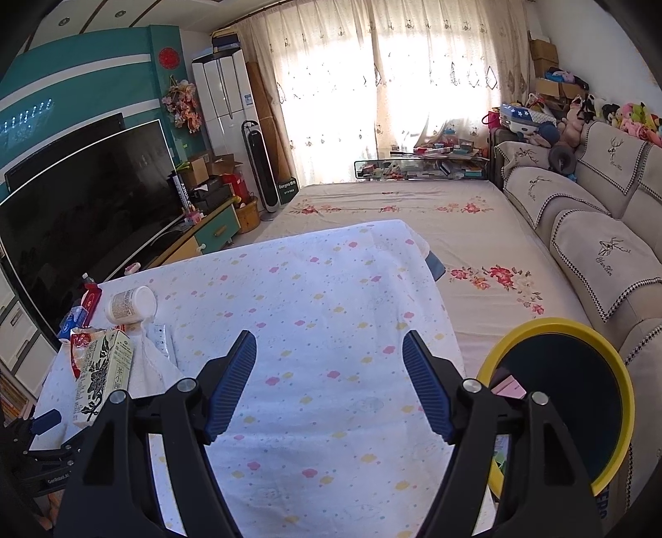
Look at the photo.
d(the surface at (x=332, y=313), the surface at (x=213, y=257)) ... 20 centimetres
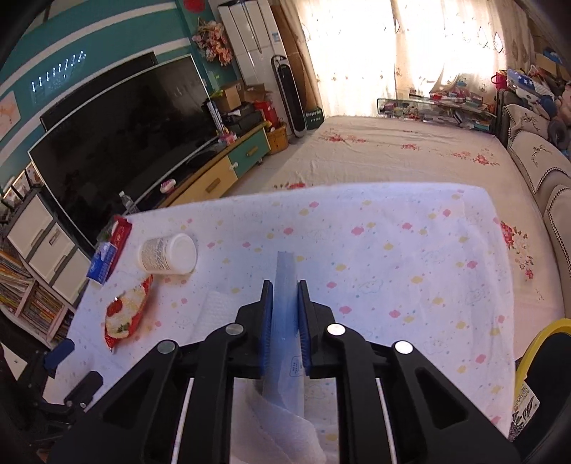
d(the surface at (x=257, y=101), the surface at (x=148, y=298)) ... 209 centimetres
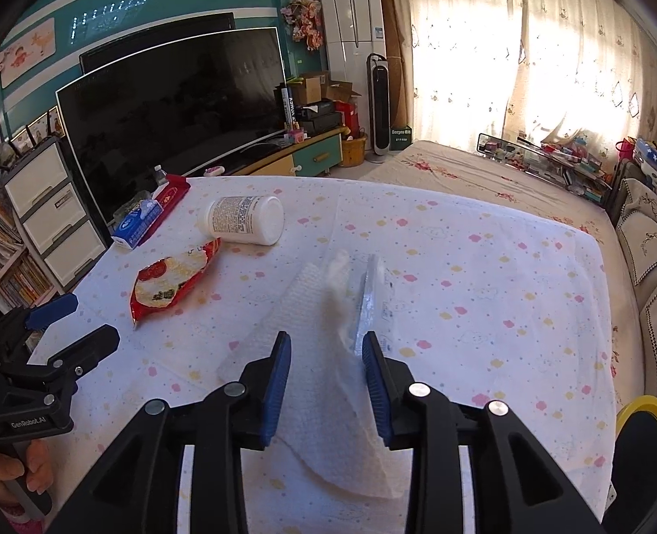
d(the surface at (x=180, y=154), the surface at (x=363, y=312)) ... 158 centimetres
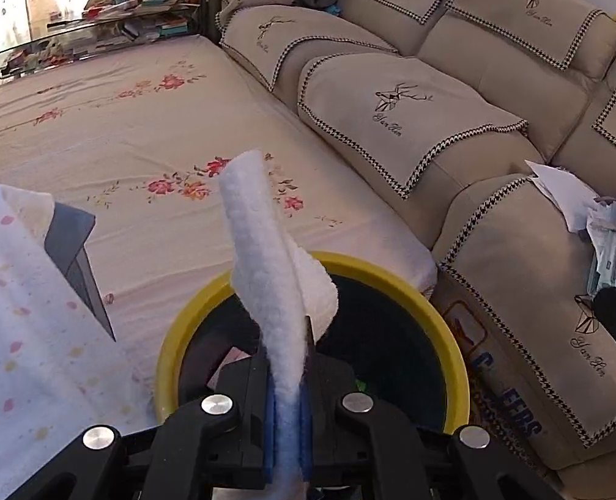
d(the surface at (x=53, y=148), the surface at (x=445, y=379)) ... 140 centimetres
